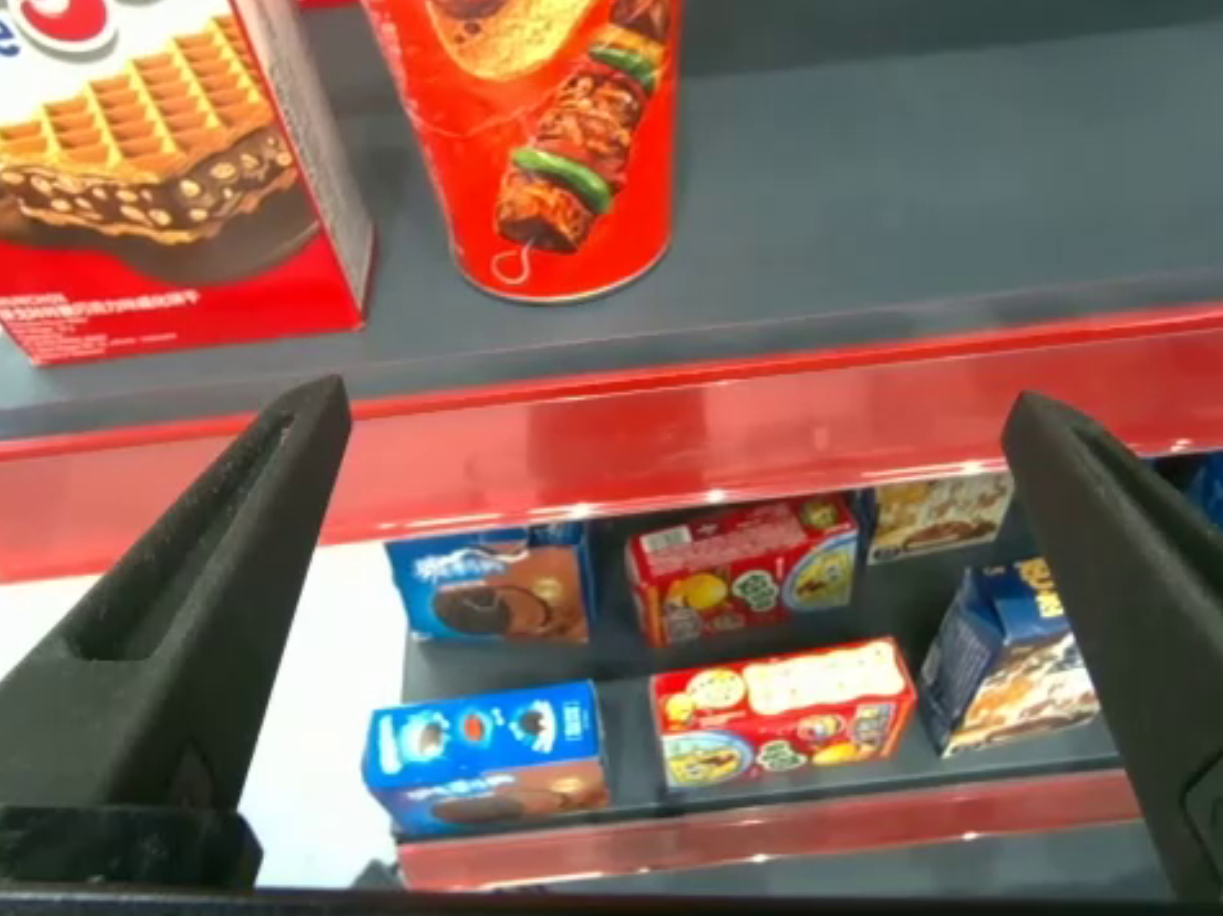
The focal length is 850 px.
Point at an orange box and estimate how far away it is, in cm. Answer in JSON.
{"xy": [777, 713], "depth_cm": 45.4}
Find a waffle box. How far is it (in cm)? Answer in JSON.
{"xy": [101, 143], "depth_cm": 19.5}
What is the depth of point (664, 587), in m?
0.51
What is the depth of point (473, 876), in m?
0.49
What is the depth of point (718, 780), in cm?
48.6
